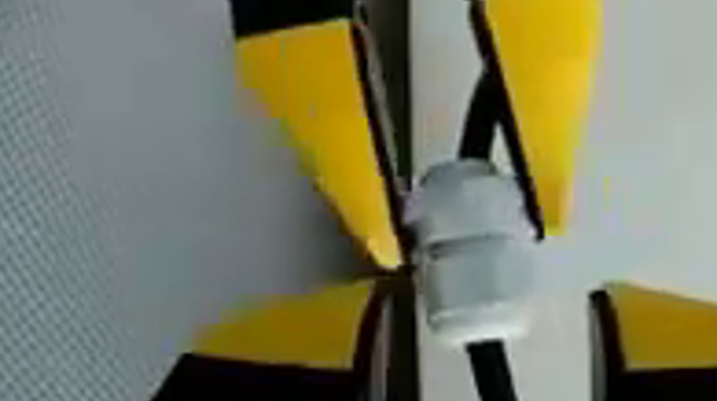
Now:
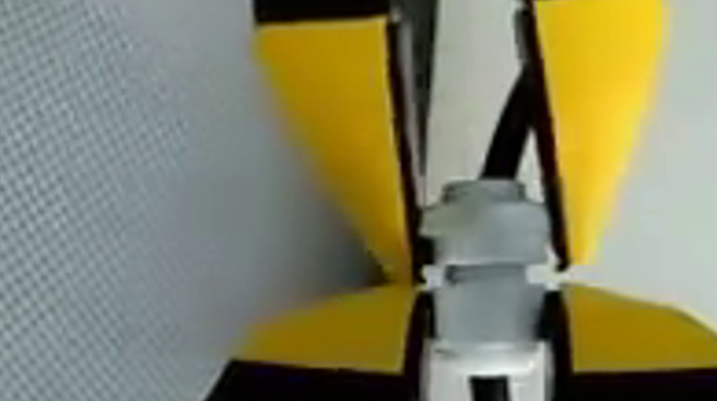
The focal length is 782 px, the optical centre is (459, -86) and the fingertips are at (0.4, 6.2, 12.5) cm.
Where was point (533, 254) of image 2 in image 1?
[510, 225]
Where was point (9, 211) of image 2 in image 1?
[36, 267]
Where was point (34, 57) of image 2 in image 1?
[39, 130]
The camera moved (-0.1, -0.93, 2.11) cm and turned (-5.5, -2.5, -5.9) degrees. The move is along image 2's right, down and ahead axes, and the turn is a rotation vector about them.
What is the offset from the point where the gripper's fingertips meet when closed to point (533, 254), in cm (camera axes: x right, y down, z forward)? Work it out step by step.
Same point in image 1: (510, 225)
Lens distortion: significant, but it mostly cancels in the depth
Corrected for the turn = (510, 225) rotated by (5.5, 2.5, 5.9) degrees = (515, 147)
Parallax in y = 147 - 254 = -107 px
Pixels from centre = 147 - (-86) = 233 px
Depth = (focal length * move down - pixels from centre * move ahead) / parallax = (782 * (-0.93) - 233 * 2.11) / (-107) = (-727.26 - 491.63) / (-107) = -1218.89 / (-107) = 11.4 cm
Right of the camera ~ 1.2 cm
Down from the camera ~ 5.3 cm
Offset = (right, down, depth) - fingertips = (1.2, 5.3, 11.4) - (0.4, 6.2, 12.5) = (0.8, -0.9, -1.1) cm
Between the fingers? yes
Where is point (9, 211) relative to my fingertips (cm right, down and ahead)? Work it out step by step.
Same point in image 1: (36, 267)
Lens distortion: too large to triangulate
Depth by eye ~ 20.2 cm
Right of the camera ~ -14.1 cm
Down from the camera ~ 9.3 cm
Offset = (right, down, depth) - fingertips = (-14.1, 9.3, 20.2) - (0.4, 6.2, 12.5) = (-14.5, 3.1, 7.7) cm
Between the fingers? no
